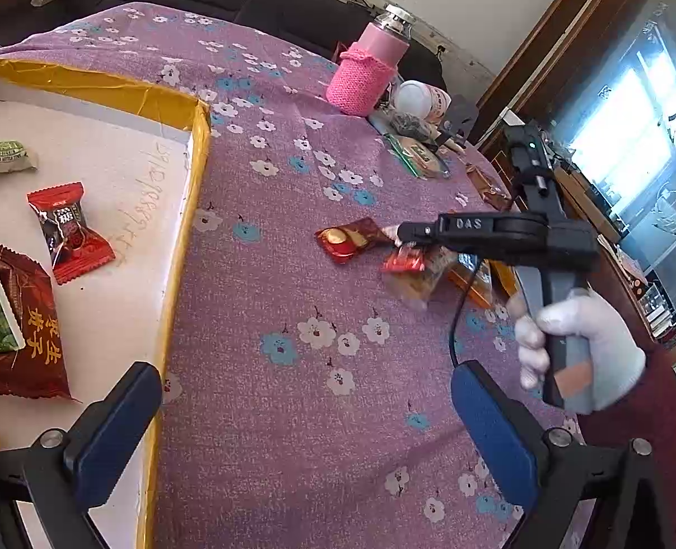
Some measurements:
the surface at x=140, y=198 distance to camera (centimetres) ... 19
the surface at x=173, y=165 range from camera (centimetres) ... 23
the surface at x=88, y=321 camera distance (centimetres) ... 13
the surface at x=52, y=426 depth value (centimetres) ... 10
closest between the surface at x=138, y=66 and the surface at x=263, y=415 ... surface at x=263, y=415
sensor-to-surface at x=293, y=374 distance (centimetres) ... 19
